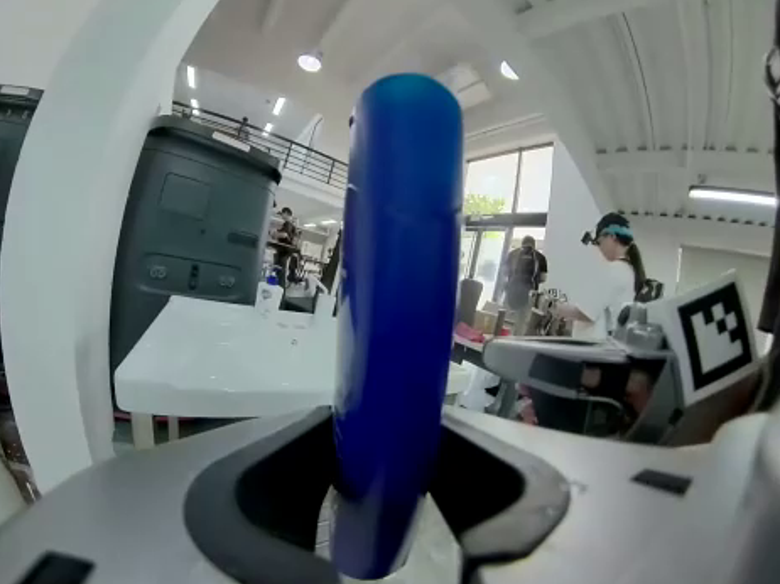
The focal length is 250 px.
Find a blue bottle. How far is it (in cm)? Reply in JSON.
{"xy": [404, 189], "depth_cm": 5.9}
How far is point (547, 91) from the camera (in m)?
1.557
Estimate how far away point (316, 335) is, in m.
0.697
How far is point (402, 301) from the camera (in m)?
0.062
